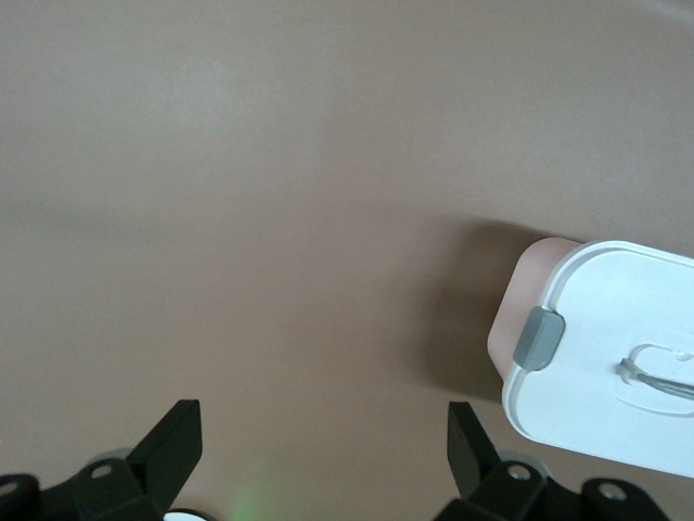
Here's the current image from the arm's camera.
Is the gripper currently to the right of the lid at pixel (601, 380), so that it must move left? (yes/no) No.
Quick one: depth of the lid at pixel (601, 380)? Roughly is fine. 0.44 m.
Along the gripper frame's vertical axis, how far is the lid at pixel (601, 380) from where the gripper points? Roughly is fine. 0.08 m down.
